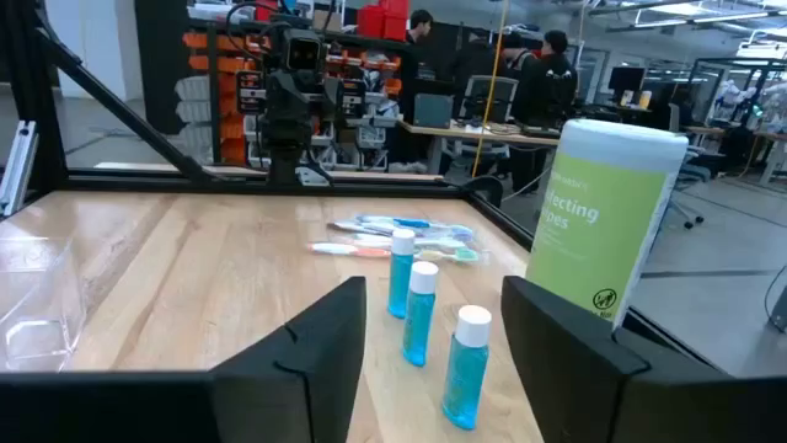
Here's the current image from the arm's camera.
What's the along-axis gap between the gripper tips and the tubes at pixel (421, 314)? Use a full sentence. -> Looking down the gripper's axis, the fingertips are behind the tubes by 7.4 inches.
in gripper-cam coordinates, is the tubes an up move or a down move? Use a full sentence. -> To point straight at the tubes, the robot's hand shifts in its camera picture down.
